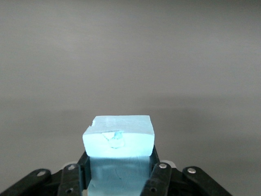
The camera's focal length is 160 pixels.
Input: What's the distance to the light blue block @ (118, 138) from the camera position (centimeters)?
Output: About 12.7 centimeters from the camera.
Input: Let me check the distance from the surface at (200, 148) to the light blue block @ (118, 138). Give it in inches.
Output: Estimated: 16.1 inches.
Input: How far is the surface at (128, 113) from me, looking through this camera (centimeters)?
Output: The camera is 43.8 centimeters from the surface at (128, 113).
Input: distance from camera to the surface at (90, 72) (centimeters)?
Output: 41.3 centimeters or so.
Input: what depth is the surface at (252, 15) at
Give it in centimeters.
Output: I'd say 37.9 centimeters.
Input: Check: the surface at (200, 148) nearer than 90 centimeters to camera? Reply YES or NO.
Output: YES
